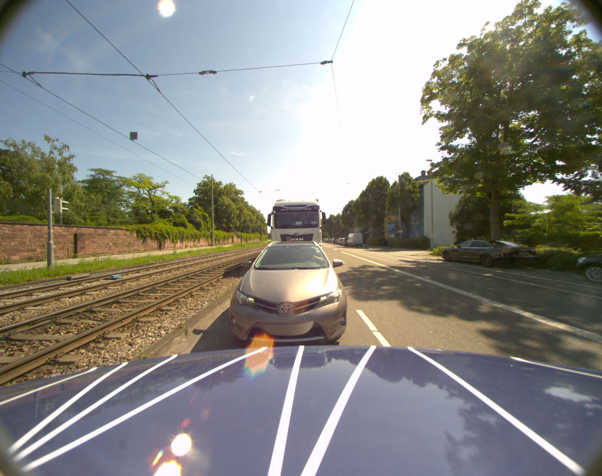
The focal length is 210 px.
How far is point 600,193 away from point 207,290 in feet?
109

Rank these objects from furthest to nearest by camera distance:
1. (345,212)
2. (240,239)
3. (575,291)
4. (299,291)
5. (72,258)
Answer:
(345,212)
(240,239)
(72,258)
(575,291)
(299,291)

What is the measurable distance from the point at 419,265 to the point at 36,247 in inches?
834

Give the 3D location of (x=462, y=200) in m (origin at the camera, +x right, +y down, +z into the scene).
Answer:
(16.19, -3.99, 21.37)

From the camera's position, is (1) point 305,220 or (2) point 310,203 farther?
(1) point 305,220

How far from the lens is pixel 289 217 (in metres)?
12.2

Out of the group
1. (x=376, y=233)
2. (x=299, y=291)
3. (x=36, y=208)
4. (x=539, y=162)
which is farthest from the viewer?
(x=376, y=233)

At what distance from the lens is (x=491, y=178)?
13.7 meters

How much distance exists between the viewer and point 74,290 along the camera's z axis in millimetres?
7129

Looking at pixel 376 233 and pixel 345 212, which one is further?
pixel 345 212

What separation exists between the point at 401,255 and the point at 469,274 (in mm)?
11474

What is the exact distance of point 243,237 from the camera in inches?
2212

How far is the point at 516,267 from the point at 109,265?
20.6m

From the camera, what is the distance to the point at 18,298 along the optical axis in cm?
580

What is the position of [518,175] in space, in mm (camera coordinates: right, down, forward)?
(14134, -4201, 13786)

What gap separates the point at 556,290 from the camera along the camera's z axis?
6.61 m

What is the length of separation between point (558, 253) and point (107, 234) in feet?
92.0

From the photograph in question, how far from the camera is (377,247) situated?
1321 inches

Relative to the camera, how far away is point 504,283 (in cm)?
743

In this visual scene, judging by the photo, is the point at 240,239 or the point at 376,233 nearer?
the point at 376,233

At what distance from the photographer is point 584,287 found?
7.26 metres

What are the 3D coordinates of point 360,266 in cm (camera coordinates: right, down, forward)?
(315, 144, 1141)

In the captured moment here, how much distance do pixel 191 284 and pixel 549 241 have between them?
21.4m
